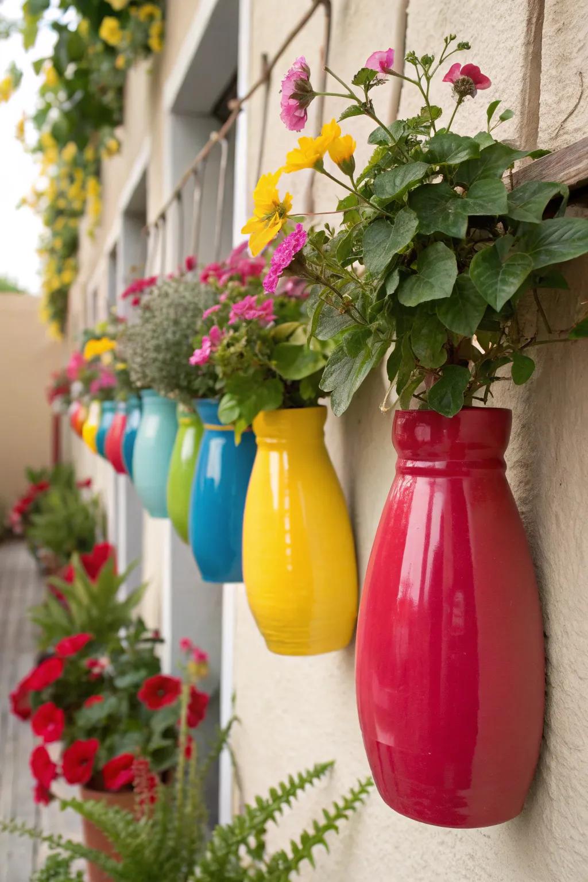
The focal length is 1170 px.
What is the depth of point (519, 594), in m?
0.821
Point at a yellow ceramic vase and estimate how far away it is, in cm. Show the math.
Location: (298, 538)
Edge pixels: (287, 411), (309, 654)
Apparent size = sqrt((309 - 287)^2 + (654 - 411)^2) = 244 px
Physical size: about 22.4 cm
Depth = focal length * physical size / apparent size = 1170 * 22.4 / 244 = 107.4 cm
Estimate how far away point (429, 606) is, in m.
0.813
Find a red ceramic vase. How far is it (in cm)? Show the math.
Location: (451, 630)
Edge pixels: (451, 418), (451, 824)
Apparent size = 824 - 418 = 406 px
Physical size: about 28.5 cm
Depth = focal length * physical size / apparent size = 1170 * 28.5 / 406 = 82.1 cm
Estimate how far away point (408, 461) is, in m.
0.852
